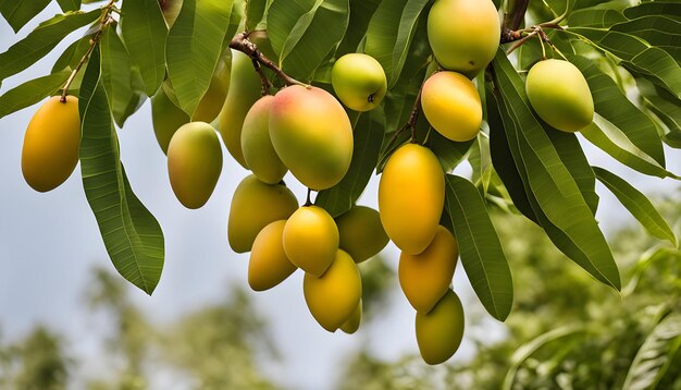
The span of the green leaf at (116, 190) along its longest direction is 0.25 meters.
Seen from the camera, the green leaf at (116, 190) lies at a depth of 1.40 meters.
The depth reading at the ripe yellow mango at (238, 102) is 1.54 meters.
